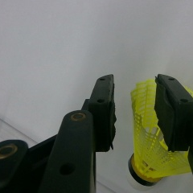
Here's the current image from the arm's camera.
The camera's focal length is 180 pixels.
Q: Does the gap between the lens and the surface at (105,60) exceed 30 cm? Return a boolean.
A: False
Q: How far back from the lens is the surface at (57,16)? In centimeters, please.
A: Estimated at 17.9 cm.
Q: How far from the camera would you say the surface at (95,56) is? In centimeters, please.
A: Somewhere near 16.2 cm.
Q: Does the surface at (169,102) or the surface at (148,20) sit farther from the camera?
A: The farther one is the surface at (148,20).
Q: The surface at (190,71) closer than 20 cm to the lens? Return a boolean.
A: True
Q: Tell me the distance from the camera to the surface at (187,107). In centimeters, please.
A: 7.2 cm.
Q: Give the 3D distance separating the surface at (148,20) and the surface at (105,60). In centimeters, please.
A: The distance is about 5.0 cm.
